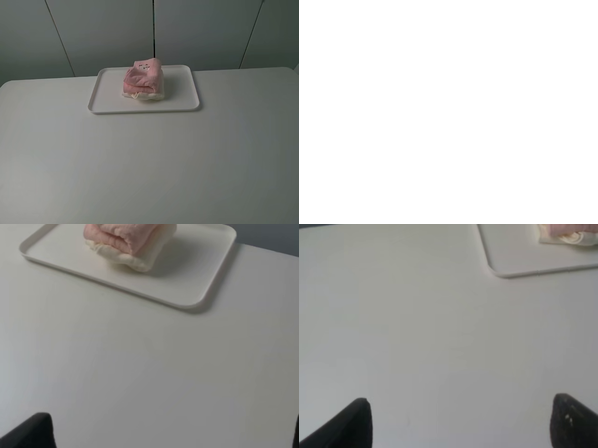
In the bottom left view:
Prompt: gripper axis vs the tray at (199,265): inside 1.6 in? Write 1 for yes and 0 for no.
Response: 0

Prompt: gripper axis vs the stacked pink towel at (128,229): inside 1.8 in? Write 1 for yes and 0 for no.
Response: 0

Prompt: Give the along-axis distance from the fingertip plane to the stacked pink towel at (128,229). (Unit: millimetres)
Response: 378

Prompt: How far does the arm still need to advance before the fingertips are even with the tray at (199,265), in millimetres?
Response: 445

